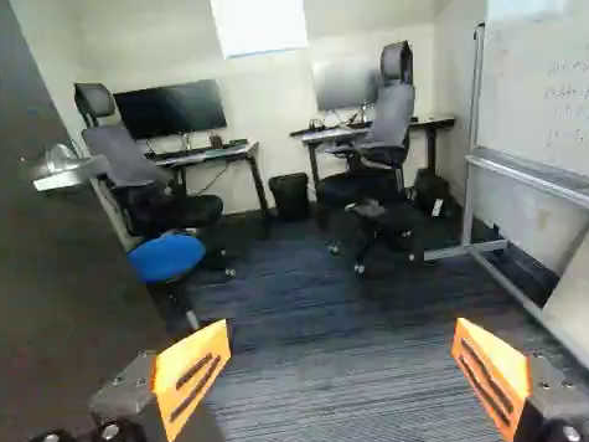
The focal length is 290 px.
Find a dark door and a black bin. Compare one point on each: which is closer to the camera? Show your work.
Dark door: pixel (15, 273), depth: about 39.0 cm
Black bin: pixel (292, 194), depth: about 276.6 cm
Depths: 39.0 < 276.6
Answer: dark door
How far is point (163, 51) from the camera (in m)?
2.369
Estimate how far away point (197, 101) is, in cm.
240.4
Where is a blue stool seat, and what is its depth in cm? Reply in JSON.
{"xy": [166, 258], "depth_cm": 116.4}
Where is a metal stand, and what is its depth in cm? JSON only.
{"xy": [473, 138], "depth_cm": 153.2}
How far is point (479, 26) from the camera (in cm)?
131.8
